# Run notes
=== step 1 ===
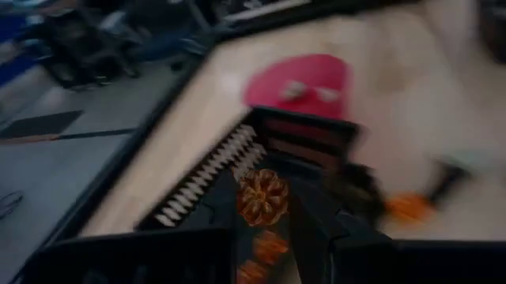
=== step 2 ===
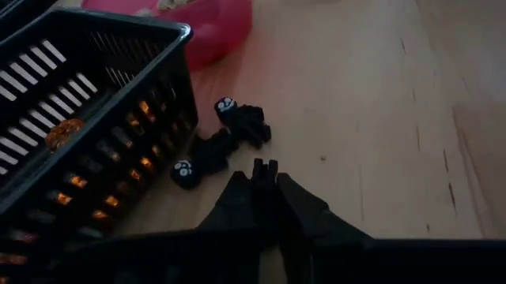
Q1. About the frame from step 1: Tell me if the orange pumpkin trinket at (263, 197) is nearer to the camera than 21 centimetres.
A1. Yes

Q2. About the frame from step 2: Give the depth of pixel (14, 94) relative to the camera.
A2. 14 centimetres

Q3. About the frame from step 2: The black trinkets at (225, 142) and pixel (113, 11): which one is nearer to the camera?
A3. The black trinkets at (225, 142)

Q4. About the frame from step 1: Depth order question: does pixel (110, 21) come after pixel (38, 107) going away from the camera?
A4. No

